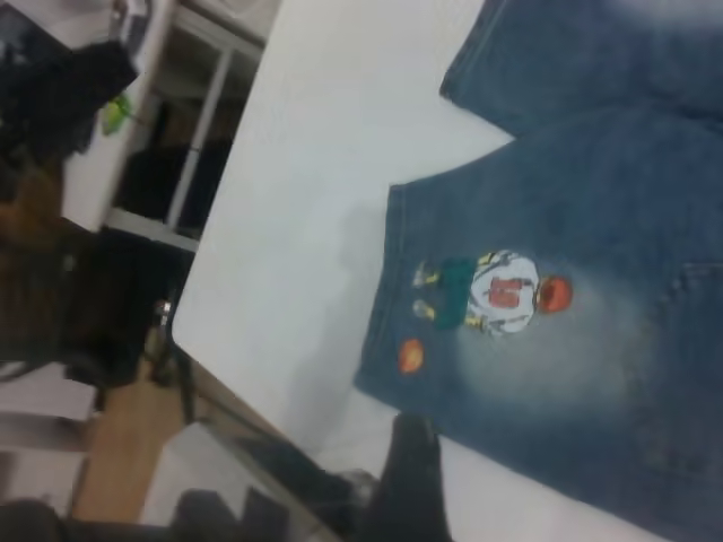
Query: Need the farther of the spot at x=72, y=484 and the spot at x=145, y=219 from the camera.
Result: the spot at x=72, y=484
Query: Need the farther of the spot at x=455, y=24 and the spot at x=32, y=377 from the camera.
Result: the spot at x=32, y=377
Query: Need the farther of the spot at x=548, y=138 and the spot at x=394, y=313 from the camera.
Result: the spot at x=394, y=313
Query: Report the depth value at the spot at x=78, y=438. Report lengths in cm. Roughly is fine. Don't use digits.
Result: three hundred forty-two centimetres
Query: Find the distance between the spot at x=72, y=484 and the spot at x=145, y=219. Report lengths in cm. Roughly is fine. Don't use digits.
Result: two hundred fourteen centimetres
